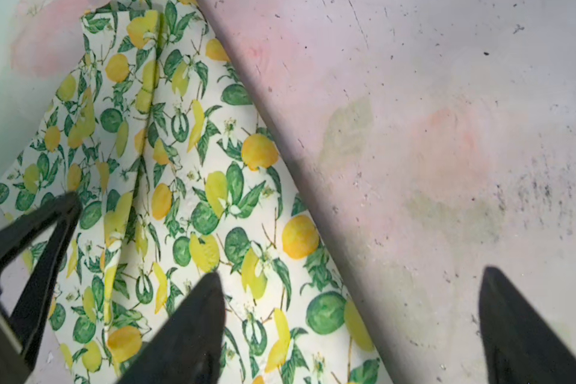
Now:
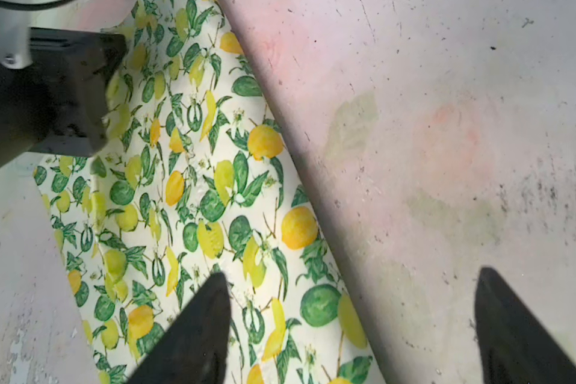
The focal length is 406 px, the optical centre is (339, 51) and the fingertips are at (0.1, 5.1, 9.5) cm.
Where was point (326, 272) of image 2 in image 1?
[330, 279]
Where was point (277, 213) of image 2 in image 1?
[276, 224]
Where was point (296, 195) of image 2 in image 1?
[295, 204]
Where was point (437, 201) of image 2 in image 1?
[436, 203]
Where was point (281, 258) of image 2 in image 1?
[283, 268]
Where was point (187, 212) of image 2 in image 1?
[177, 225]
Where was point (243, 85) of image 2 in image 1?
[233, 94]
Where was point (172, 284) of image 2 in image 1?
[161, 300]
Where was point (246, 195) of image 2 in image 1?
[242, 206]
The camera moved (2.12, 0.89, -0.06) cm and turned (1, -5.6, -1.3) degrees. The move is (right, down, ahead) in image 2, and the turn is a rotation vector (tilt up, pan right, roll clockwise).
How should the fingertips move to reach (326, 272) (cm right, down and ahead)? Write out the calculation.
In image 1: (330, 279)
Lens distortion: small
With the camera's turn undone = (330, 279) rotated by (-1, 5.6, 1.3) degrees = (365, 289)
Disparity in x = 365 - 326 = 39 px
Pixels from centre = 365 - 339 = 26 px
Depth = (focal length * move right - pixels from centre * move ahead) / disparity = (406 * 2.12 - 26 * (-0.06)) / 39 = (860.72 - (-1.56)) / 39 = 862.28 / 39 = 22.1 cm
Right of the camera ~ -0.7 cm
Down from the camera ~ 11.2 cm
From the fingertips = (right, down, depth) - fingertips = (-0.7, 11.2, 22.1) - (0.1, 5.1, 9.5) = (-0.8, 6.1, 12.6) cm
Is that point where the fingertips would close? no
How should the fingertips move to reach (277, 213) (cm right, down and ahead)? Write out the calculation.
In image 1: (276, 224)
Lens distortion: small
With the camera's turn undone = (276, 224) rotated by (-1, 5.6, 1.3) degrees = (312, 229)
Disparity in x = 312 - 277 = 35 px
Pixels from centre = 312 - 339 = -27 px
Depth = (focal length * move right - pixels from centre * move ahead) / disparity = (406 * 2.12 - (-27) * (-0.06)) / 35 = (860.72 - 1.62) / 35 = 859.1 / 35 = 24.5 cm
Right of the camera ~ -3.8 cm
Down from the camera ~ 9.1 cm
From the fingertips = (right, down, depth) - fingertips = (-3.8, 9.1, 24.5) - (0.1, 5.1, 9.5) = (-3.9, 4.0, 15.0) cm
Is that point where the fingertips would close? no
